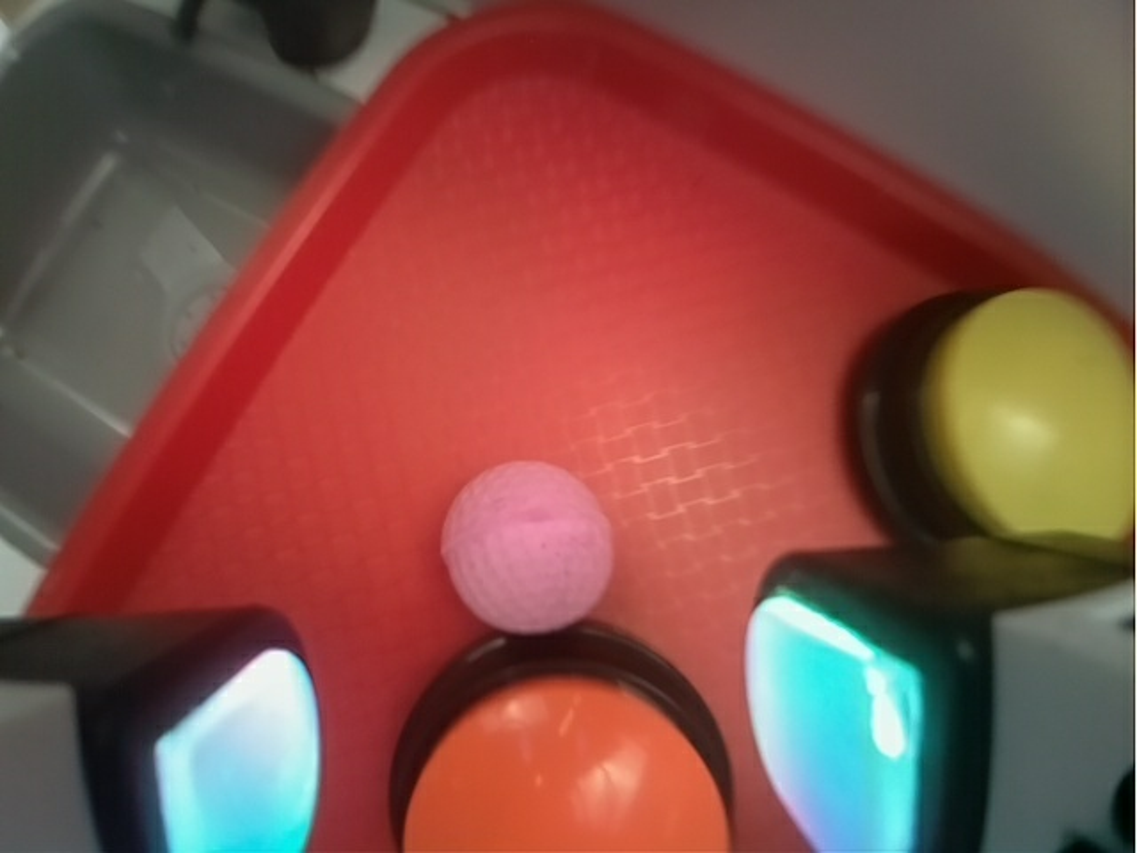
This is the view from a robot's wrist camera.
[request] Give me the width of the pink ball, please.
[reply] 39mm
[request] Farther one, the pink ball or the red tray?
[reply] the red tray
